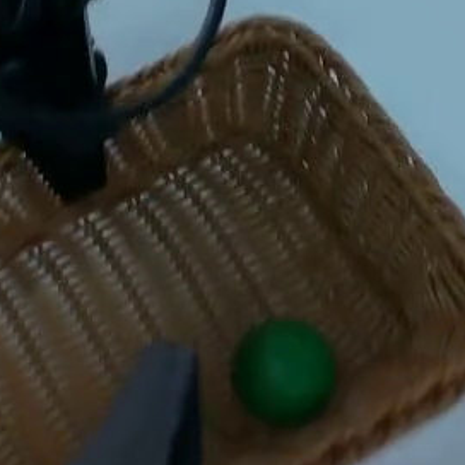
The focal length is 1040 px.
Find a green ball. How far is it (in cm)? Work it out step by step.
Position in the image: (284, 359)
Edges: (283, 320), (283, 426)
Apparent span = 426 - 320 = 106 px
Real span ≈ 4.5 cm
Distance from the camera = focal length * real span / apparent span = 1040 * 4.5 / 106 = 44.2 cm
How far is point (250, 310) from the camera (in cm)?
51.4
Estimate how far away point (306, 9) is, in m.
0.711
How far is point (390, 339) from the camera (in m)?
0.502
